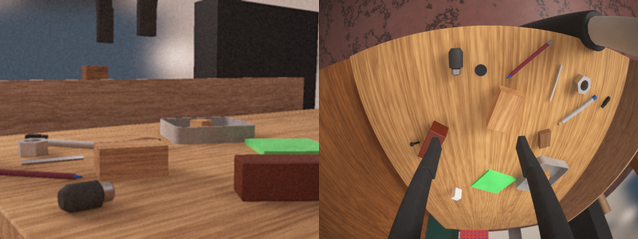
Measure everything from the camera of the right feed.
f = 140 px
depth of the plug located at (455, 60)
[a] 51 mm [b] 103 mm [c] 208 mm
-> [c]
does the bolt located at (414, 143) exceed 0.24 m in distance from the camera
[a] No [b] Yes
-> [b]
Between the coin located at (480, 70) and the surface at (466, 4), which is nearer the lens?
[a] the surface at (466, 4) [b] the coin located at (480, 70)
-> [b]
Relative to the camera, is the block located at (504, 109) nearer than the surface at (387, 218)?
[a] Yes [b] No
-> [a]
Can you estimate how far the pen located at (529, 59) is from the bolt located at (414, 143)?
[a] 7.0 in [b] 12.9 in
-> [b]
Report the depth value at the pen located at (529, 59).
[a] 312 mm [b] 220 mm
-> [b]
